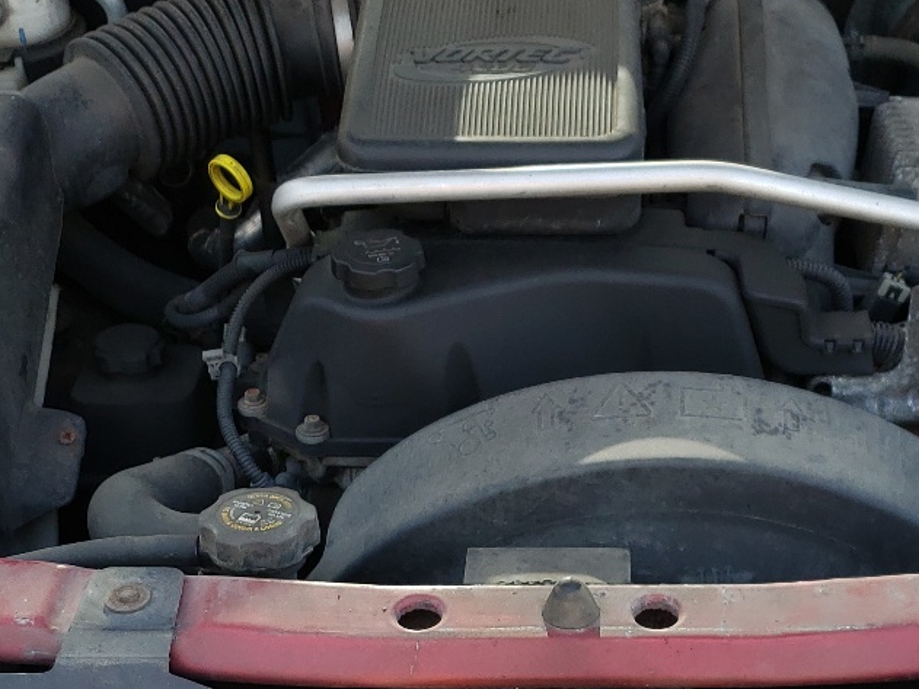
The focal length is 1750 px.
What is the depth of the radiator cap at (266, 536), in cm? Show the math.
Edge pixels: (197, 534), (320, 534)
Real size: about 7.0 cm
Size in the image = 320 - 197 = 123 px
Depth = focal length * real size / size in the image = 1750 * 7.0 / 123 = 99.6 cm
